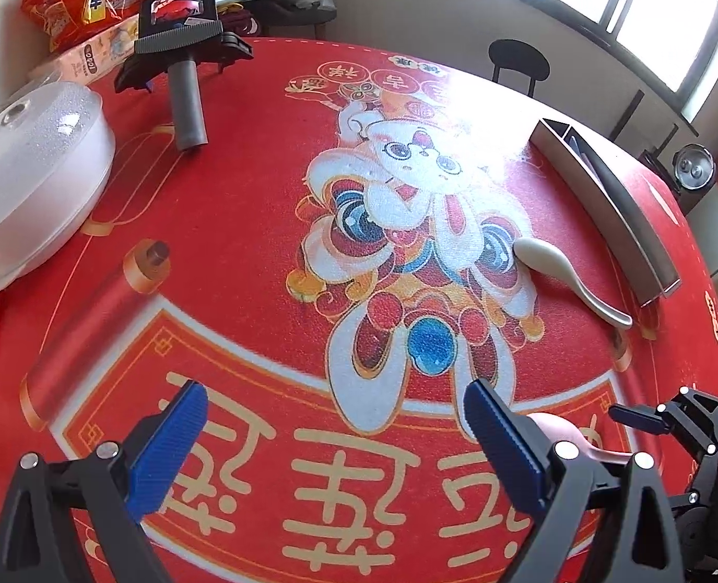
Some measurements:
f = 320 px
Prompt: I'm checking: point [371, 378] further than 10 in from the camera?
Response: no

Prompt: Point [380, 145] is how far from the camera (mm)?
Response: 299 mm

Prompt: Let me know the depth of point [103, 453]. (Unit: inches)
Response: 2.2 in

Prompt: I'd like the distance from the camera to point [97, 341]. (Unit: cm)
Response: 16.4 cm

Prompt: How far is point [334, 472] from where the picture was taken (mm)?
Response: 159 mm

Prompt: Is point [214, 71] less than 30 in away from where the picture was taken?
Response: yes

